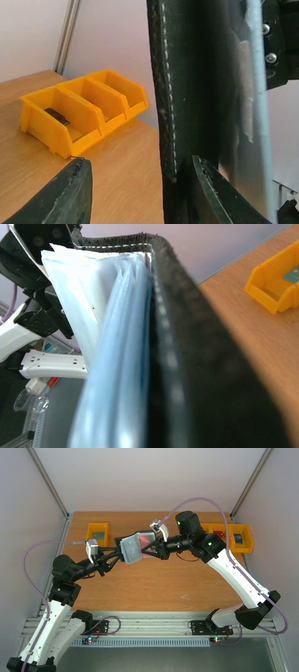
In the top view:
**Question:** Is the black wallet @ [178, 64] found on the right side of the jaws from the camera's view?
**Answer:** yes

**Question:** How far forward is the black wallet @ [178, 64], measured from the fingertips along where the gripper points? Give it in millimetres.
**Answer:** 15 mm

